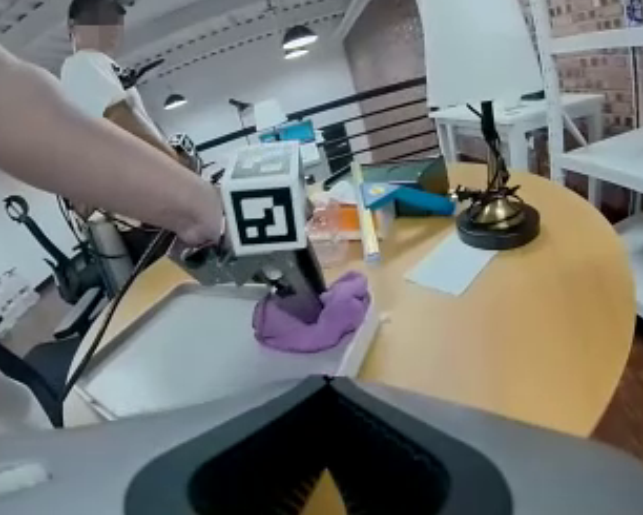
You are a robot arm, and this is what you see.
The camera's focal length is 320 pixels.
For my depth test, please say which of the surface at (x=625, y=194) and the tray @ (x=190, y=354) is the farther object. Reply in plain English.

Between the surface at (x=625, y=194) and the tray @ (x=190, y=354), the object deeper in the scene is the surface at (x=625, y=194).

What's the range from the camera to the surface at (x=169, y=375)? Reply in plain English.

The surface at (x=169, y=375) has a depth from the camera of 37 cm.

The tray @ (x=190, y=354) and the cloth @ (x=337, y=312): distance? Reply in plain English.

The real-world distance between the tray @ (x=190, y=354) and the cloth @ (x=337, y=312) is approximately 21 cm.

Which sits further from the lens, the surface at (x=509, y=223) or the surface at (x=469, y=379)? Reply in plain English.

Ranking the surface at (x=469, y=379) and the surface at (x=509, y=223) by depth, the farther comes out as the surface at (x=509, y=223).

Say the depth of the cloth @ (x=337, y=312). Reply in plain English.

The cloth @ (x=337, y=312) sits 35 cm from the camera.

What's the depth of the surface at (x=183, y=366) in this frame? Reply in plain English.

In camera coordinates, the surface at (x=183, y=366) has a depth of 38 cm.

